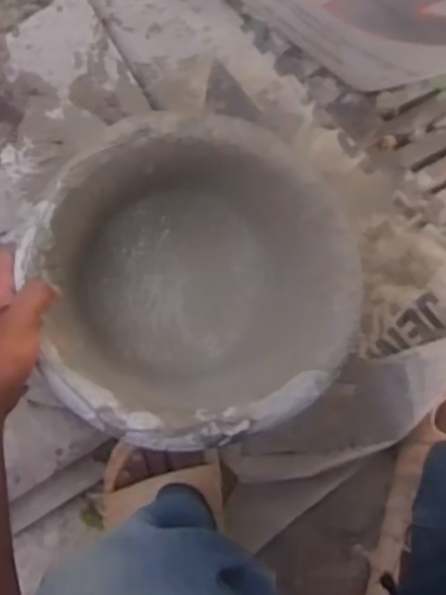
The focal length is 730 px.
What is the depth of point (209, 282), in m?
0.553
